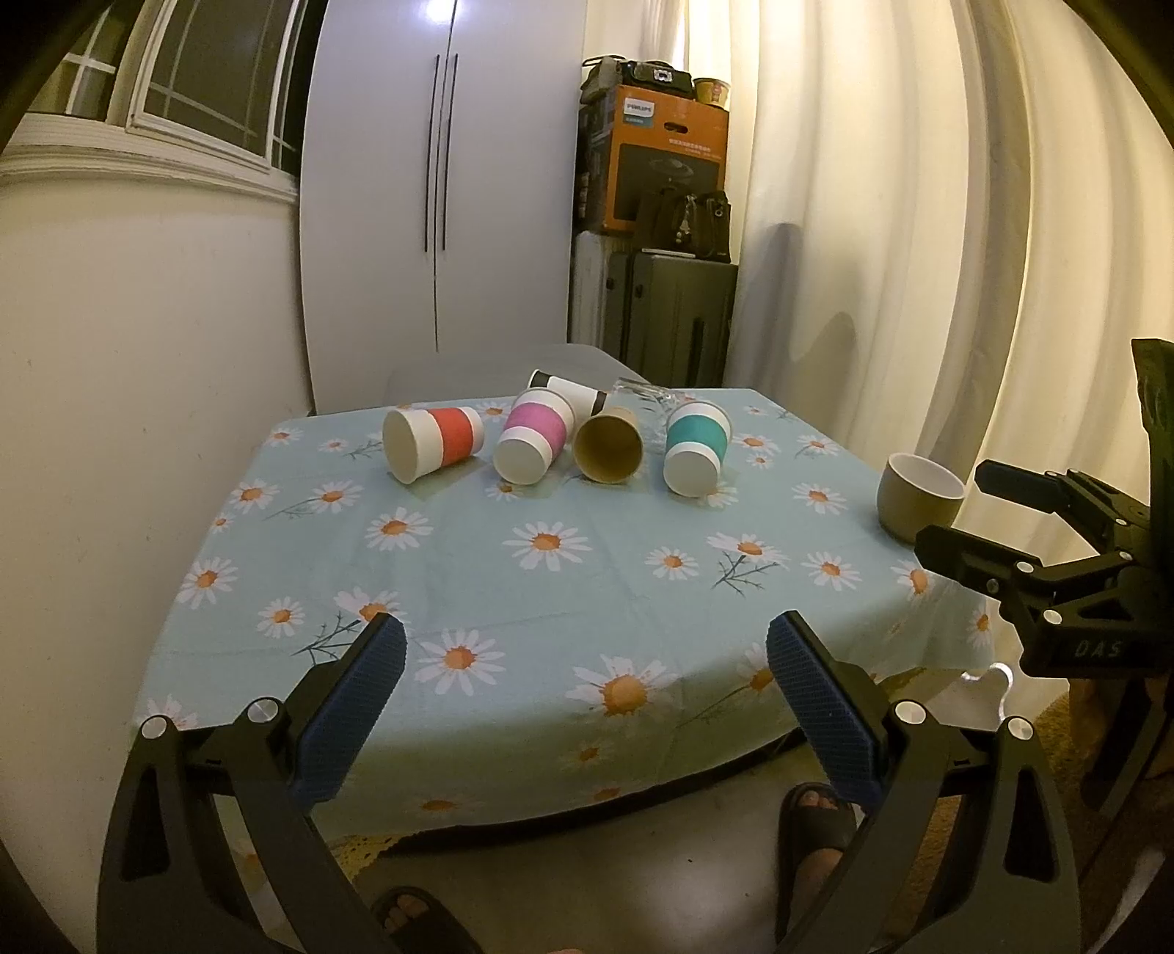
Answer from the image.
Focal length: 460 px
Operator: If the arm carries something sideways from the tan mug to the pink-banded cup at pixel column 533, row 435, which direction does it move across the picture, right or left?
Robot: left
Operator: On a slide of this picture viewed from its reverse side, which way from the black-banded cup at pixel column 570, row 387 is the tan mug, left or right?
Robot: left
